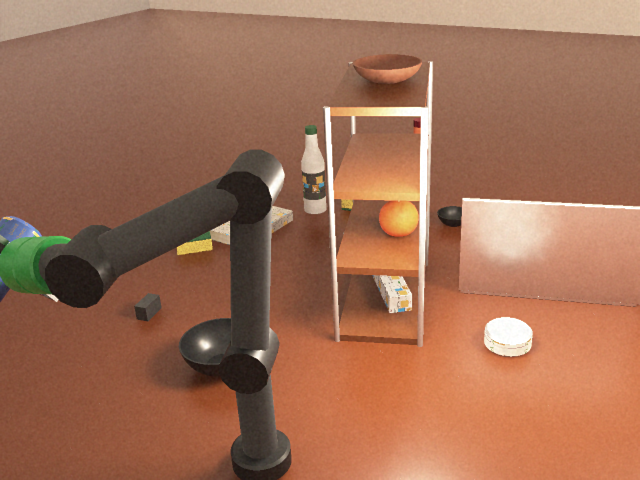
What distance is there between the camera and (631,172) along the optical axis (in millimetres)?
2006

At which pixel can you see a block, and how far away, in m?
(147, 307), 1.421 m

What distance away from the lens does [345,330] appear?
1.34m

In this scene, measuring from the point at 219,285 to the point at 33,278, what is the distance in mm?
734

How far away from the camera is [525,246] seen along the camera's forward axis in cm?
136.9

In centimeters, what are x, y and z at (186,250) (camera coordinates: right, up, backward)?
(-32.2, -2.5, -168.2)

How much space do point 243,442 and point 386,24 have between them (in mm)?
3687

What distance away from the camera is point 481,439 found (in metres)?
1.08

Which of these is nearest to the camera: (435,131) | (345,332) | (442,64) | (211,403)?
(211,403)

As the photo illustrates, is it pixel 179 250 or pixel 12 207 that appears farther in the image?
pixel 12 207

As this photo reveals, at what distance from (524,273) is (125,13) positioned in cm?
458.1

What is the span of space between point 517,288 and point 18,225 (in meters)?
0.95

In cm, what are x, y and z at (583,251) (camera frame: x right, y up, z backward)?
(50.8, -2.2, -134.6)

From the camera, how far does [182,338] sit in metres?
1.27

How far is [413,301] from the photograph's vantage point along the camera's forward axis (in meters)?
1.42

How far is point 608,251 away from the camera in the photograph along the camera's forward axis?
1.33 m

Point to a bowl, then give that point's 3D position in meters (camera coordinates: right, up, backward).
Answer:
(387, 64), at (0.126, 0.328, -1.305)

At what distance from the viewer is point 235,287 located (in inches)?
35.24

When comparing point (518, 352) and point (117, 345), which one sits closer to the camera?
point (518, 352)
